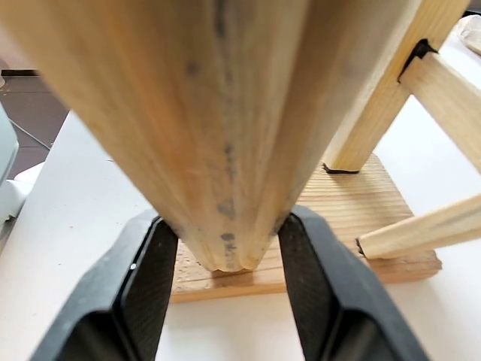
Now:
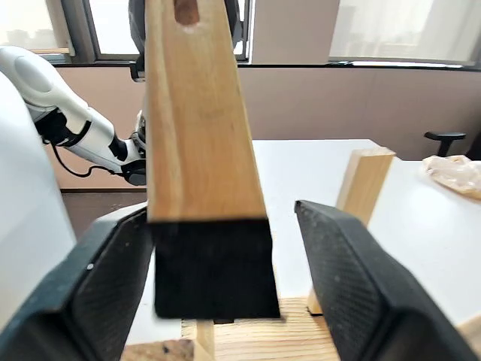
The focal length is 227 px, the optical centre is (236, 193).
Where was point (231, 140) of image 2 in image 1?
moved
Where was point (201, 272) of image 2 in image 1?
moved
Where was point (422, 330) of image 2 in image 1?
on the gripper
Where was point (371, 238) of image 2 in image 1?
on the gripper
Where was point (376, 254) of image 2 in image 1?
on the gripper
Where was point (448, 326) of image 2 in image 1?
on the gripper
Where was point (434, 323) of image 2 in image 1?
on the gripper
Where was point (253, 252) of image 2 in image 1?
moved
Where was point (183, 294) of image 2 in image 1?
moved
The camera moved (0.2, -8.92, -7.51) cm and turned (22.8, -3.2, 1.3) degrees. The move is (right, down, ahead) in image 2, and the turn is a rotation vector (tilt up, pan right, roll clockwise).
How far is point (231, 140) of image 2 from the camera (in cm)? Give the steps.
Same point in image 1: it moved, so can't triangulate
Estimated depth ~ 9.8 cm
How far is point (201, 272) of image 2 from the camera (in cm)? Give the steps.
Same point in image 1: it moved, so can't triangulate
Estimated depth ~ 8.6 cm
